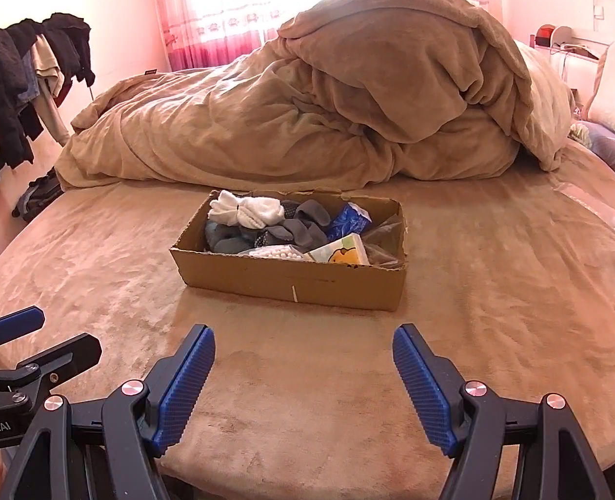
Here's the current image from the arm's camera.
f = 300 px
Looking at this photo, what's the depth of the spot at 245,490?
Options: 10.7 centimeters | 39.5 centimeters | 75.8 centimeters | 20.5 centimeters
20.5 centimeters
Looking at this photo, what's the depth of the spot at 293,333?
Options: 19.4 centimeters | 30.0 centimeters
30.0 centimeters
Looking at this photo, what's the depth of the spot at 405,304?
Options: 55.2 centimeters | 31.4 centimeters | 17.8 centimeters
31.4 centimeters
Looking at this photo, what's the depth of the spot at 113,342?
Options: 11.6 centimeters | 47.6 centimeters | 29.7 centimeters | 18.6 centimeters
29.7 centimeters
